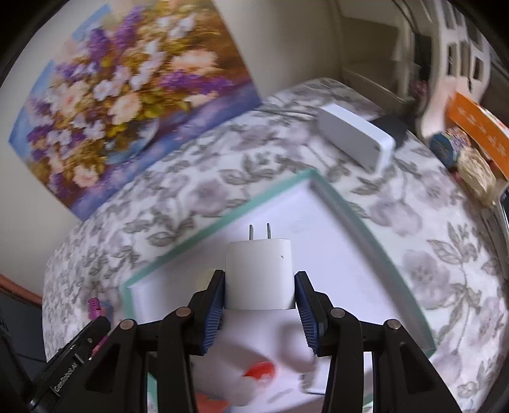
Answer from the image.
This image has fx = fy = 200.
To tow the white power bank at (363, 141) farther from the white wall plug charger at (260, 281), which way should the robot drag it, right or left? Right.
In a top-bottom mirrored copy of this photo, which side shows the white power bank, left or right? Right.
If a cord tied at the lens exactly reached the white power bank, would it be too short for the white wall plug charger? No.
Suppose someone insists the white power bank is not farther from the camera than the white wall plug charger. Are they right or wrong? Wrong.
